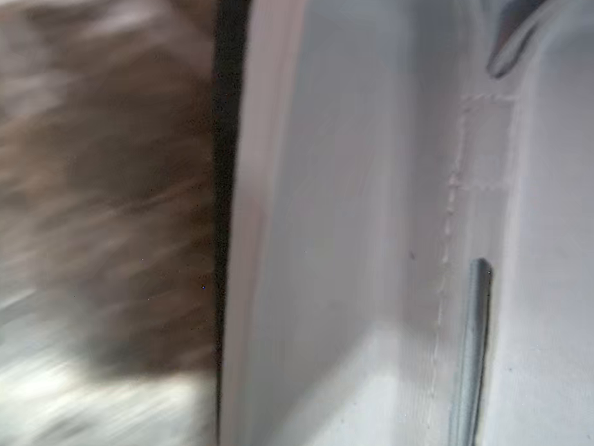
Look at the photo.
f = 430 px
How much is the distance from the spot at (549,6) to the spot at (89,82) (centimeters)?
11.0 centimeters or so.
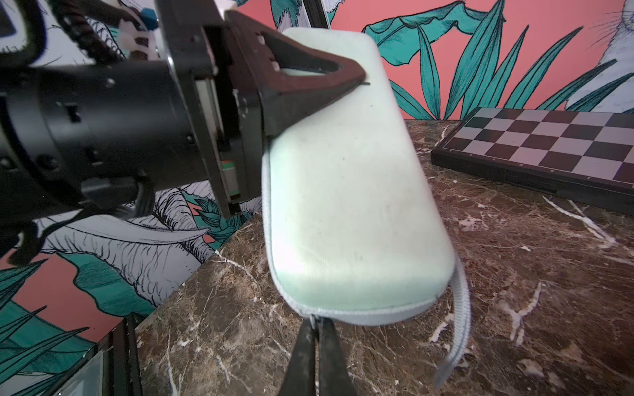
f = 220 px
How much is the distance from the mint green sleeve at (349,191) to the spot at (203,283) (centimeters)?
43.3 centimeters or so.
